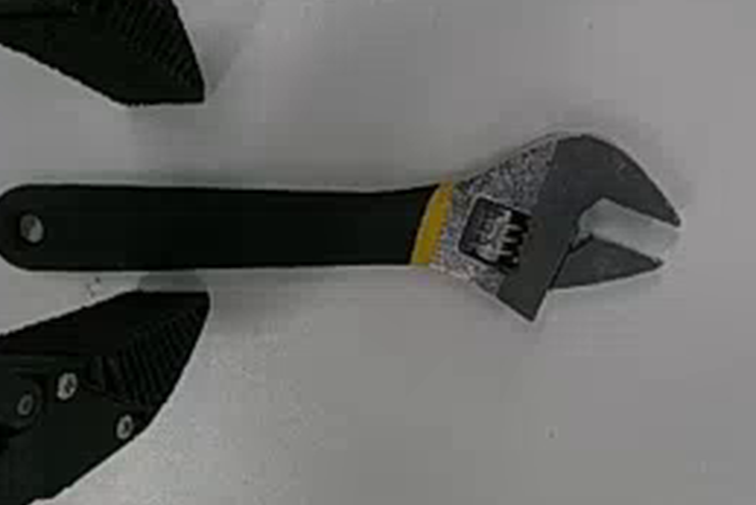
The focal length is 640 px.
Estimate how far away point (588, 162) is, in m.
0.158
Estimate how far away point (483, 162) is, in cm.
17.3
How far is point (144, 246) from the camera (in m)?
0.182
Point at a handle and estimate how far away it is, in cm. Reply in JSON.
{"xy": [62, 229], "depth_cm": 18.2}
